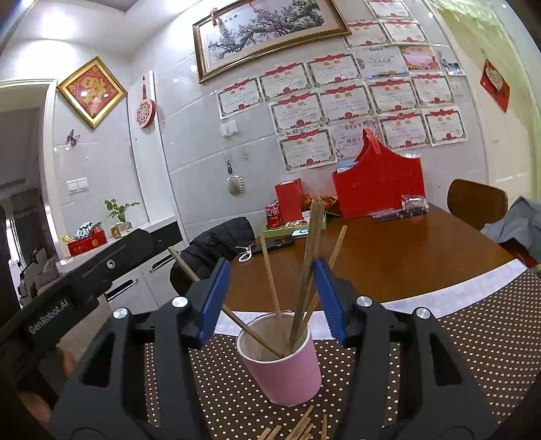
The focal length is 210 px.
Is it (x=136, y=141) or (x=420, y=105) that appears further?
(x=136, y=141)

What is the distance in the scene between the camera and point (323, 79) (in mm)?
994

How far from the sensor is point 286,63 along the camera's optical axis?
1027mm

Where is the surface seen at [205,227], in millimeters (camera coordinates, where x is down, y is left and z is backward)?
(109, 452, -1383)

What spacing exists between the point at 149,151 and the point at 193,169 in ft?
1.541

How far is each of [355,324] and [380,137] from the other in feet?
3.775

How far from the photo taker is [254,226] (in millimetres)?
1272

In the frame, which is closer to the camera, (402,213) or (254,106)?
(402,213)

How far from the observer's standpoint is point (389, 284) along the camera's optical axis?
368 mm

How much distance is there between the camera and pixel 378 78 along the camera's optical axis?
0.897m

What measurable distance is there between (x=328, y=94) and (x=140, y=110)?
1.452 m

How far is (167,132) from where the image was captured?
52.91 inches

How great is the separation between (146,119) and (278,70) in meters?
1.074

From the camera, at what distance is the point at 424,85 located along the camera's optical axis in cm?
81.2

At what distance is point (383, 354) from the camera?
0.052 meters

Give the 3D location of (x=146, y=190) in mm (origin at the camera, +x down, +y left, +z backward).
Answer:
(-177, 1014, -1482)

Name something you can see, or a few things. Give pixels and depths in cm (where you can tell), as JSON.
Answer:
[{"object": "red box", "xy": [289, 200], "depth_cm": 103.8}, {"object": "brown polka-dot placemat", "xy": [473, 345]}, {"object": "wooden tabletop", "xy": [405, 250], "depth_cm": 47.4}, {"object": "cola can", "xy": [273, 214], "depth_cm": 102.9}, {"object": "red basket", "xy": [379, 183], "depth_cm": 82.4}, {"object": "wooden chopstick", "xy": [308, 271]}]
